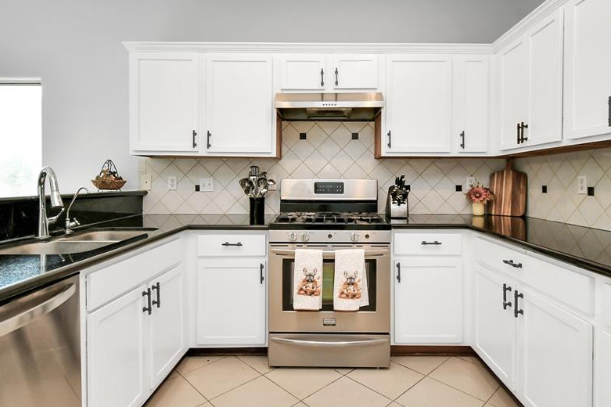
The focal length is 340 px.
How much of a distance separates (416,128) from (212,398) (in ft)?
7.18

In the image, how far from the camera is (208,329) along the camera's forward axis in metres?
2.36

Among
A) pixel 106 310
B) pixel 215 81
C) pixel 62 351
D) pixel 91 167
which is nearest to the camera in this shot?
pixel 62 351

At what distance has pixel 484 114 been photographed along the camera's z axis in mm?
2422

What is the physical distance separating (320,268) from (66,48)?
294 centimetres

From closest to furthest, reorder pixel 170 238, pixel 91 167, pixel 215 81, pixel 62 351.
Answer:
pixel 62 351
pixel 170 238
pixel 215 81
pixel 91 167

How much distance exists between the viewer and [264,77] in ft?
8.07

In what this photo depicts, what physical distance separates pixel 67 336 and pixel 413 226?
73.3 inches

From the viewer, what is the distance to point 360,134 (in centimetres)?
278

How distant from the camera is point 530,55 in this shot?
1923 mm

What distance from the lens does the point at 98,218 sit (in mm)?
2344

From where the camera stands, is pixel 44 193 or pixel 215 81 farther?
pixel 215 81

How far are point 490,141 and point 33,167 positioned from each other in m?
3.92

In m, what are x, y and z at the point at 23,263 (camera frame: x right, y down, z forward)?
(-1.02, 0.21, 1.29)

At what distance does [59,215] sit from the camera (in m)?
1.90

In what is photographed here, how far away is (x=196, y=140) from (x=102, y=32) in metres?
1.47

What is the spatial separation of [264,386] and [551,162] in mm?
2369

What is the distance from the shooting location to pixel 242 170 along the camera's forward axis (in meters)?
2.85

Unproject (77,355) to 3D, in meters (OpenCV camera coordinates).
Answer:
(-0.83, 0.55, 1.31)

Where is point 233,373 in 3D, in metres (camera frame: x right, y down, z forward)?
(-0.45, 1.06, 2.22)

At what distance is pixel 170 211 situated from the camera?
2.92m

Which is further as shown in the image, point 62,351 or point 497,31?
point 497,31

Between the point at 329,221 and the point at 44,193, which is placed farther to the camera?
the point at 329,221
